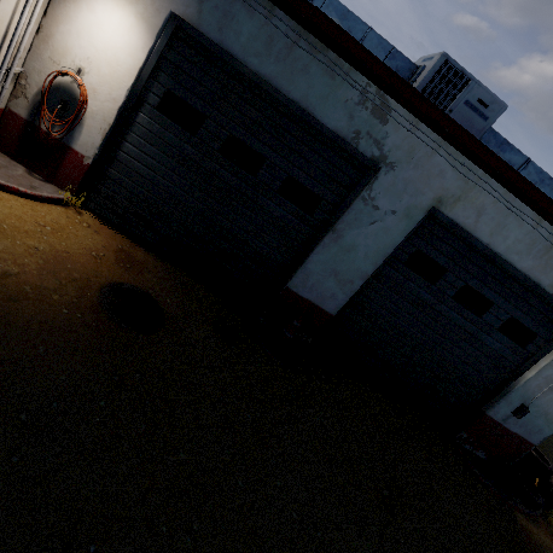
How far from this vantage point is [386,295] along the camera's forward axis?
22.4ft

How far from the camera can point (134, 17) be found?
470 cm

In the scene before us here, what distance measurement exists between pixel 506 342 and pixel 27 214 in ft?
26.4

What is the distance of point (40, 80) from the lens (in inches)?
196

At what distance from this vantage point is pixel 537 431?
26.3ft

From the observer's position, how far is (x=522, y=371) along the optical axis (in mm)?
7521

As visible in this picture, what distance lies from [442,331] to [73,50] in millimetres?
7338

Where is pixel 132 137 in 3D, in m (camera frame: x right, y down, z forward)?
(-2.18, -2.11, 5.52)

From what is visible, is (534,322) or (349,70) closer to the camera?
(349,70)

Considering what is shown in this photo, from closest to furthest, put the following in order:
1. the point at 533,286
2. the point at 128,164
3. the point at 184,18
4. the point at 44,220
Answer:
the point at 184,18 < the point at 44,220 < the point at 128,164 < the point at 533,286

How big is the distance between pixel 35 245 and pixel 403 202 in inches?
203

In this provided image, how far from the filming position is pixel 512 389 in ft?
24.9

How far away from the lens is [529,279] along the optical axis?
669 cm

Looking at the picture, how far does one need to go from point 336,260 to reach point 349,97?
2.46 metres

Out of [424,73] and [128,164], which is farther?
[424,73]

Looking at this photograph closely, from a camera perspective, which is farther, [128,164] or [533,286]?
[533,286]

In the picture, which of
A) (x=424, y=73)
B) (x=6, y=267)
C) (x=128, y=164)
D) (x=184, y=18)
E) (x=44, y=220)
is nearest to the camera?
(x=6, y=267)

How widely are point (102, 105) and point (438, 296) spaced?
20.2 ft

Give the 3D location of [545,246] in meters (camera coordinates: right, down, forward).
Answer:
(4.16, -0.50, 6.32)

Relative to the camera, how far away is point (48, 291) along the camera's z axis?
425cm

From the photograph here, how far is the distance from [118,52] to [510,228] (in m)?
6.28

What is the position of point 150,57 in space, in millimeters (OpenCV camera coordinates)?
(-1754, -3052, 5008)

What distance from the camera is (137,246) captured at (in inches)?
244
